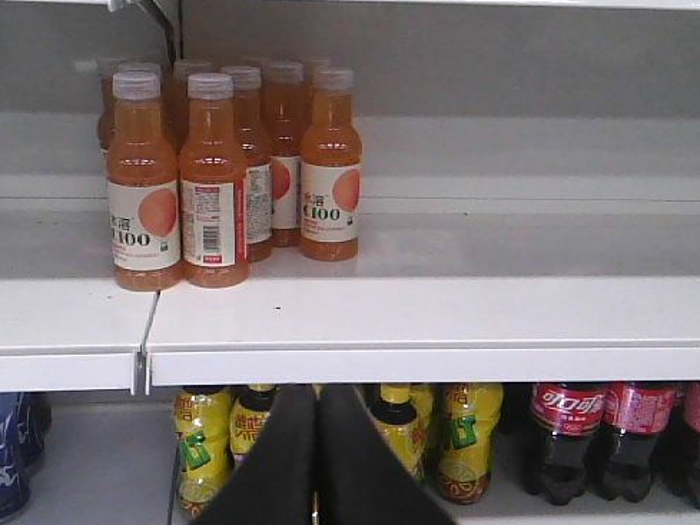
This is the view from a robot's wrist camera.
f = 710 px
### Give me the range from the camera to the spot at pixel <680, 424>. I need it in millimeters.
866 millimeters

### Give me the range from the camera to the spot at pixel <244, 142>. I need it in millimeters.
674 millimeters

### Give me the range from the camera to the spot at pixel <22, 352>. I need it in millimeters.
554 millimeters

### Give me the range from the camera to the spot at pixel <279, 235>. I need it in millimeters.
776 millimeters

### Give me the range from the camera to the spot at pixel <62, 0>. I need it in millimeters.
447 millimeters

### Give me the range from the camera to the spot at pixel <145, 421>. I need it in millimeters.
961 millimeters

